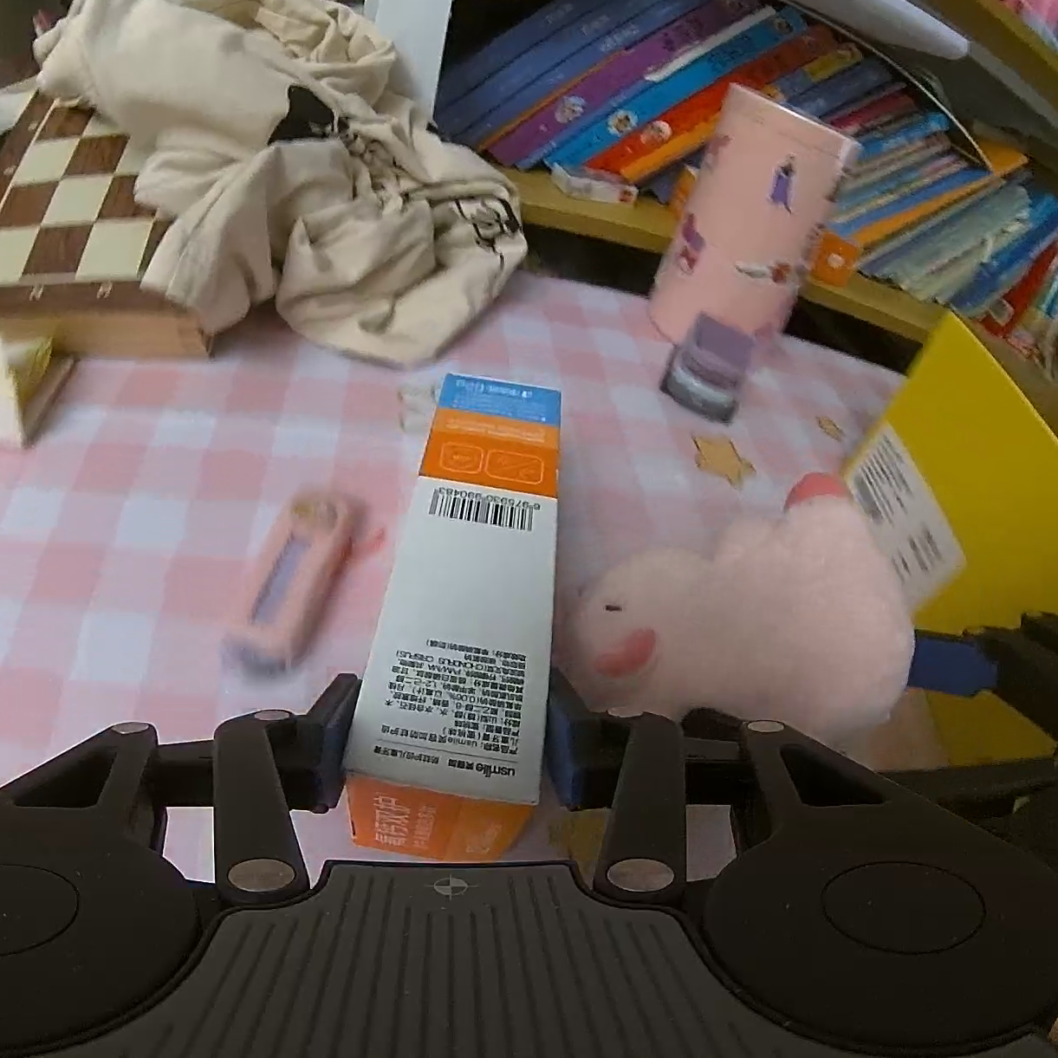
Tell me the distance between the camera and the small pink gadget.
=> The camera is 198 mm from the small pink gadget.
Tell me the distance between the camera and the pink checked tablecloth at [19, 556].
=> The camera is 198 mm from the pink checked tablecloth.
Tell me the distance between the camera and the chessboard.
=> The camera is 237 mm from the chessboard.
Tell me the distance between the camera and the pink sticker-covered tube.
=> The camera is 290 mm from the pink sticker-covered tube.
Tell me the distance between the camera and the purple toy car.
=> The camera is 299 mm from the purple toy car.
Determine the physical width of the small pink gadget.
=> I'd say 28 mm.
